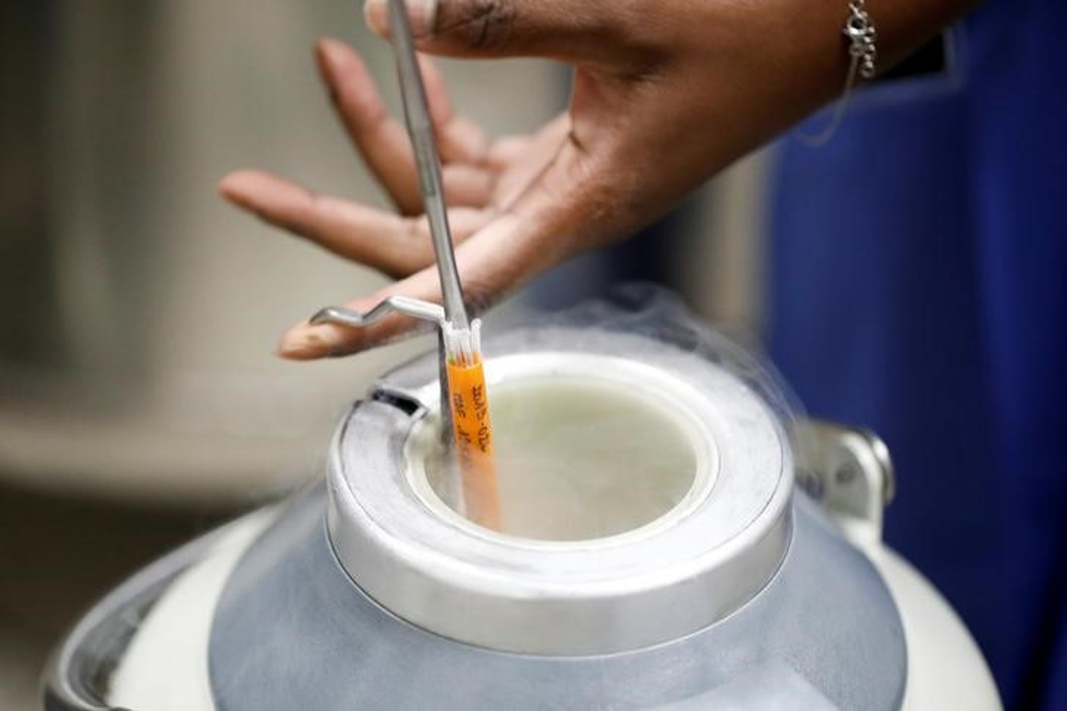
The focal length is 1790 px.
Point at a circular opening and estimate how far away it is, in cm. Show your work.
Position in the image: (578, 458)
Edges: (422, 466), (695, 455)
Size in pixels = √((695 - 422)² + (466 - 455)²) = 273 px
Actual size ≈ 8.7 cm
Depth = focal length · actual size / size in pixels = 1790 · 8.7 / 273 = 57.0 cm
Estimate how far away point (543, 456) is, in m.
0.573
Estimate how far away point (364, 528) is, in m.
0.519
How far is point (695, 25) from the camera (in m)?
0.595
